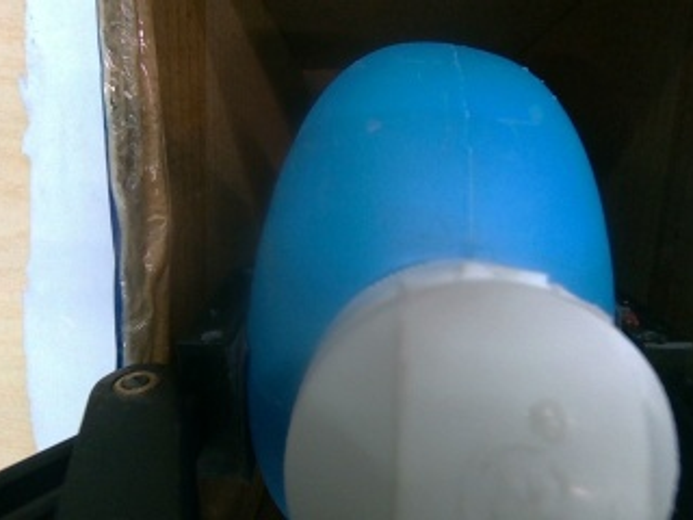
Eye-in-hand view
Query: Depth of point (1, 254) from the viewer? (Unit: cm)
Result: Maybe 25.7 centimeters.
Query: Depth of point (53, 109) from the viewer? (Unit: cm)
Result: Close to 23.3 centimeters.
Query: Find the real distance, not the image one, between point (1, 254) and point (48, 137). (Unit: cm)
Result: Best guess: 7.3 centimeters.
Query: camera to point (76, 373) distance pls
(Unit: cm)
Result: Roughly 25.0 centimeters.
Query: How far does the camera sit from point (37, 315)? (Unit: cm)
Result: 24.7 centimeters, roughly.
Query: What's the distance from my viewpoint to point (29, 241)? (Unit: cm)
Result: Around 25.5 centimeters.
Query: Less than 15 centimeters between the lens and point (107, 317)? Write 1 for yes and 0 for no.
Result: 0
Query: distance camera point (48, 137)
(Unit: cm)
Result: Point (48, 137) sits about 23.5 centimeters away.
